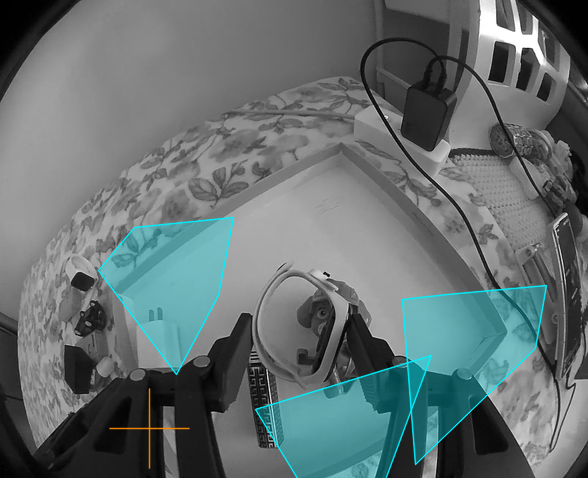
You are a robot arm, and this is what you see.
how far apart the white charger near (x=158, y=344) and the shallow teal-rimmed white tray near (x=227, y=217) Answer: 0.131 m
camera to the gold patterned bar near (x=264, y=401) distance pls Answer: 0.130 m
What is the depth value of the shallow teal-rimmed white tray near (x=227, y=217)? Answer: 0.204 m
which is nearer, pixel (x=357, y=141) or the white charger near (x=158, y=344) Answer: The white charger near (x=158, y=344)
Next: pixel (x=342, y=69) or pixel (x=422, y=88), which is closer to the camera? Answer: Pixel (x=422, y=88)
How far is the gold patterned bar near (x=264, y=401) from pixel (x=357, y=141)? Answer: 0.279 m
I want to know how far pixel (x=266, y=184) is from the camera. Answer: 0.199 m
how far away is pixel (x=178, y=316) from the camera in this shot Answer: 0.186 m
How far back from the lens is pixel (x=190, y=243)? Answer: 0.202 m
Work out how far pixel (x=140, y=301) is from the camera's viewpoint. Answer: 0.200 m
